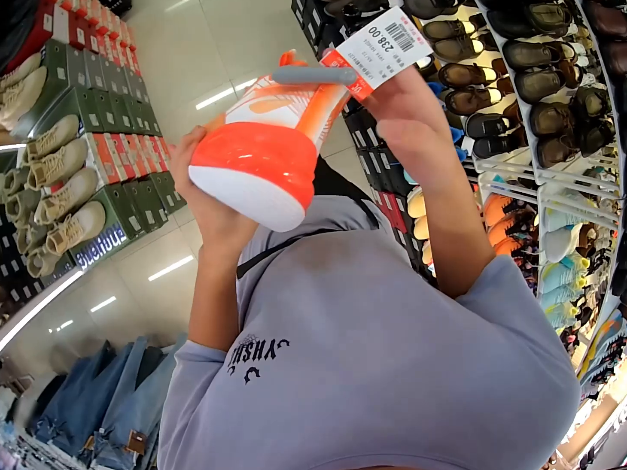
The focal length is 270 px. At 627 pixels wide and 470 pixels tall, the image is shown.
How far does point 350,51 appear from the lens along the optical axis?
0.158m

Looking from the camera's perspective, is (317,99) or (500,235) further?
(500,235)

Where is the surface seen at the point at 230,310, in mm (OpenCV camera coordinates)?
(-106, 97, 319)

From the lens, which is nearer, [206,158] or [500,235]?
[206,158]

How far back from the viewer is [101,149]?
2.131ft

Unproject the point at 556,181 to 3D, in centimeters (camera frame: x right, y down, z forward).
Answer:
(84.4, -17.7, 61.1)

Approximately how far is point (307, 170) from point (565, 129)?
88.8cm

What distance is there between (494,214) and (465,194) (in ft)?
3.226

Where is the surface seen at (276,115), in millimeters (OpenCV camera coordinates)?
(-26, -81, 166)

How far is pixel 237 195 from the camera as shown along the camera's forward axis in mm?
165

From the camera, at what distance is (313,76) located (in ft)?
0.520

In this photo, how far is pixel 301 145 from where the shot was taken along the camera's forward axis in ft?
0.556

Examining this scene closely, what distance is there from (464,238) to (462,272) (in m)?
0.053

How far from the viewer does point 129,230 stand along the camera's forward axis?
71.1cm

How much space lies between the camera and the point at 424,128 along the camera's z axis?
15.9 centimetres

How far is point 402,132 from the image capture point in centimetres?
16.3

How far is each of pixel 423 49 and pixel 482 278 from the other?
10.47 inches

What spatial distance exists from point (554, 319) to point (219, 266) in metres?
1.326

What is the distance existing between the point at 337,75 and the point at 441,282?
0.280 m

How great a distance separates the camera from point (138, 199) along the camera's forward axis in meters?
0.823
